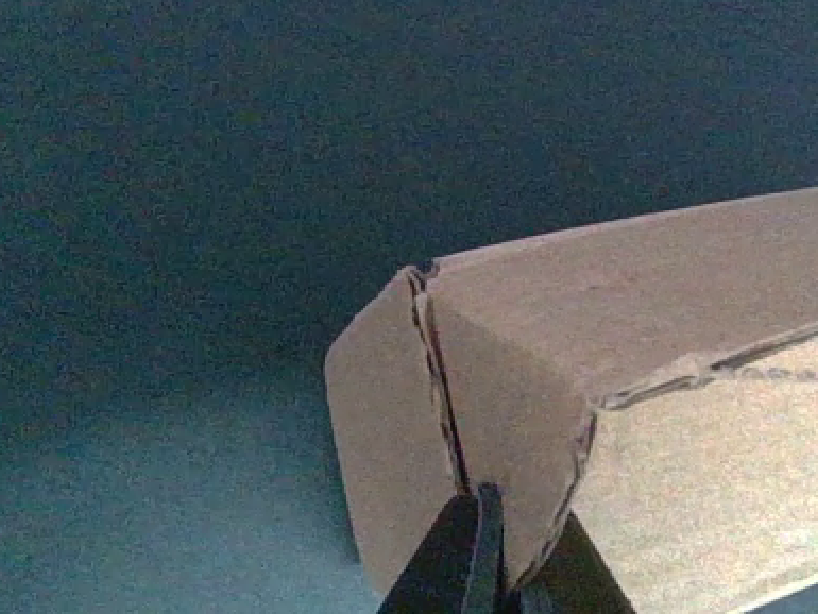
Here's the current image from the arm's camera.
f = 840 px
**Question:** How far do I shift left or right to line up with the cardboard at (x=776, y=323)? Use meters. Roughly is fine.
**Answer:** 0.03 m right

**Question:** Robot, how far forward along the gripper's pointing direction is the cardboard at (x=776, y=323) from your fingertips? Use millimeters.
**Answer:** About 6 mm

